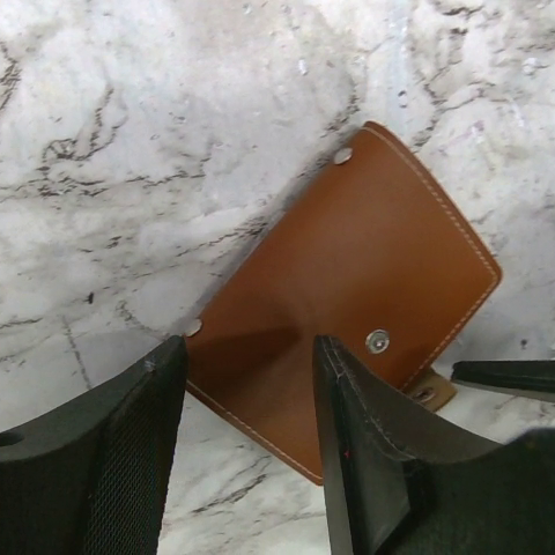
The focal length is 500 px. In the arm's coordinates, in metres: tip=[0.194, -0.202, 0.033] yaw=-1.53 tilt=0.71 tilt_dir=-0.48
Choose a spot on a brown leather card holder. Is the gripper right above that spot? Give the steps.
Brown leather card holder: pixel (372, 272)
Where the gripper would land: (235, 331)
Offset right in the image ~ 0.047 m
Offset up in the image ~ 0.016 m
Image right, in the arm's axes = (cos(yaw), sin(yaw)) = (cos(-1.53), sin(-1.53)) = (0.041, -0.999)
Image up, in the arm's axes = (-sin(yaw), cos(yaw)) = (0.999, 0.041)
Move = offset right * image right + offset up * image up = 0.047 * (0.041, -0.999) + 0.016 * (0.999, 0.041) = (0.018, -0.046) m
Target = tip + move = (0.194, -0.202) + (0.018, -0.046) = (0.212, -0.248) m
Distance to move = sqrt(0.018**2 + (-0.046)**2) = 0.049 m
Lined up (within 0.02 m)? 0.049 >= 0.02, so no
